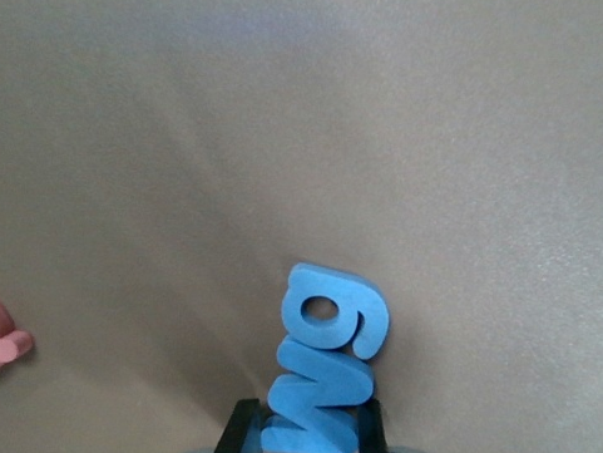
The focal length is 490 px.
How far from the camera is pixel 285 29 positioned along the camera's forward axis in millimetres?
146

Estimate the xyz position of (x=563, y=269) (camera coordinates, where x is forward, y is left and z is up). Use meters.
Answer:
(0.142, -0.080, -0.013)

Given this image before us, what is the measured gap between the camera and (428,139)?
0.471ft

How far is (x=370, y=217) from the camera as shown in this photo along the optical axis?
149mm

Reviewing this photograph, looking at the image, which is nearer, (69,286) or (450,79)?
(450,79)

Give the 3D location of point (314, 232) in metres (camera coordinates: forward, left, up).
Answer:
(0.152, -0.004, -0.002)

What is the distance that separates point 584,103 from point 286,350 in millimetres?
115

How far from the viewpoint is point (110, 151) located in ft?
0.52

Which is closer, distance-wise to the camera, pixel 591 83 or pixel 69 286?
pixel 591 83

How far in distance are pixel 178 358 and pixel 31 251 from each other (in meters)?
0.06

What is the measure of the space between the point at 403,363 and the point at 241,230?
67 mm

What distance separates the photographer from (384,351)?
15.3 cm

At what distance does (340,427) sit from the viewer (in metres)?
0.15

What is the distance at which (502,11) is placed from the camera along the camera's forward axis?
0.447 feet

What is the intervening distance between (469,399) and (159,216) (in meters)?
0.12

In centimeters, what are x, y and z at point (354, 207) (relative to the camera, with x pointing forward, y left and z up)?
(14.9, -1.6, 0.6)

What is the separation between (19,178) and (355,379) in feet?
0.41

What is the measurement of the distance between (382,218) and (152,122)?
77 mm

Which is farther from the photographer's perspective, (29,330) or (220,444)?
(29,330)

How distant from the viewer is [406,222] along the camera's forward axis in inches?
5.80

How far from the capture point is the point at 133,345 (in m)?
0.17
